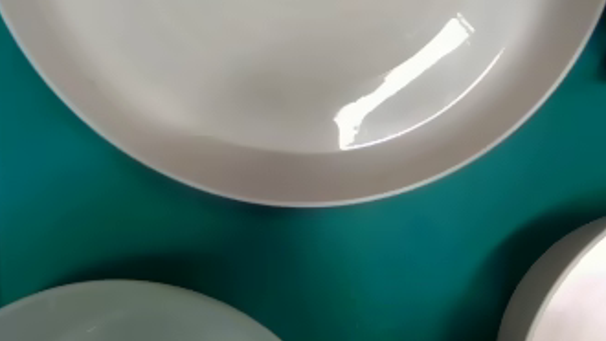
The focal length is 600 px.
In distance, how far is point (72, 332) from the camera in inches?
7.21

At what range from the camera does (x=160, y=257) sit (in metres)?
0.193

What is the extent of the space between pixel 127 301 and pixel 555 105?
0.479ft

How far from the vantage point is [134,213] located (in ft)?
0.633

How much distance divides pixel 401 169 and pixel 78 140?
3.98 inches

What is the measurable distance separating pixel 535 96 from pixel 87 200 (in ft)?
0.463

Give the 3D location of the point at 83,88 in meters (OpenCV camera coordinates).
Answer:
(-0.063, -0.023, 0.179)

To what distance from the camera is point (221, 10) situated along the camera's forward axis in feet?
0.628

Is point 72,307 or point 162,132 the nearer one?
point 72,307

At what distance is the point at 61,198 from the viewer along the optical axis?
0.193 metres

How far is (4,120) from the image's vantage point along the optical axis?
0.193 m

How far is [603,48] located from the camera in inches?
7.64

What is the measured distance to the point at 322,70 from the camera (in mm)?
192

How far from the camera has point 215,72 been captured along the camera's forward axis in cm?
19.1

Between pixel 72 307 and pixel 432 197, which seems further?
pixel 432 197

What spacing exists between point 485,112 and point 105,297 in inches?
4.79

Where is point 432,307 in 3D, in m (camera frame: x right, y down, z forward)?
(0.043, 0.045, 0.193)

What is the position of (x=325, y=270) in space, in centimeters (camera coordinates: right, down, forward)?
(0.8, 3.3, 19.3)

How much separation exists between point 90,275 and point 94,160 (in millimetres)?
37

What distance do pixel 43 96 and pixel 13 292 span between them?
0.063m

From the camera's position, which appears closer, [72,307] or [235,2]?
[72,307]
